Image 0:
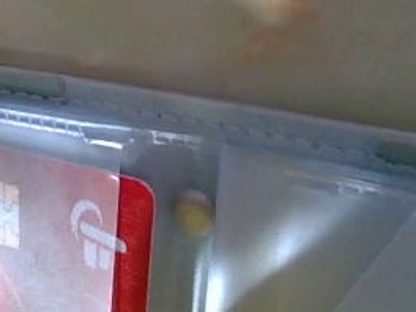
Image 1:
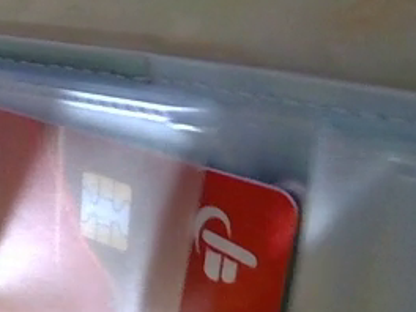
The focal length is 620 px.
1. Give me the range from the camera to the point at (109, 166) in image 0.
In camera coordinates, the point at (109, 166) in image 0 has a depth of 0.086 meters.
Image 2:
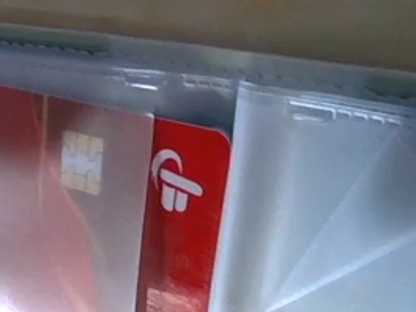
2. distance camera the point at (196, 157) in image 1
From where the picture was taken, the point at (196, 157) in image 1 is about 0.081 meters away.
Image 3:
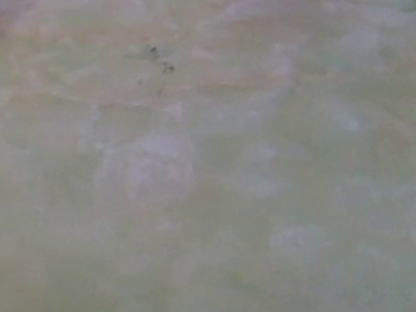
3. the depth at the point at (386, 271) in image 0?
Along the camera's viewing axis, the point at (386, 271) in image 0 is 0.079 meters out.
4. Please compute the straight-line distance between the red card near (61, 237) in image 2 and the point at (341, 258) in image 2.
The estimated distance from the point at (341, 258) in image 2 to the red card near (61, 237) in image 2 is 0.051 meters.
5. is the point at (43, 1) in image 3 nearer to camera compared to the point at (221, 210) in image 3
No.
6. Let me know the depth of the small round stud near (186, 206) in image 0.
The small round stud near (186, 206) in image 0 lies at roughly 0.084 meters from the camera.
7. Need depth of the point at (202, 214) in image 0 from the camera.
Seen from the camera, the point at (202, 214) in image 0 lies at a depth of 0.084 meters.
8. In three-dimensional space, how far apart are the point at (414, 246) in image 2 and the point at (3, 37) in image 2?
The point at (3, 37) in image 2 lies at a distance from the point at (414, 246) in image 2 of about 0.081 meters.
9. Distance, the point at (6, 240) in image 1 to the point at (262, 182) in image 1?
The segment joining the point at (6, 240) in image 1 and the point at (262, 182) in image 1 has a length of 0.049 meters.
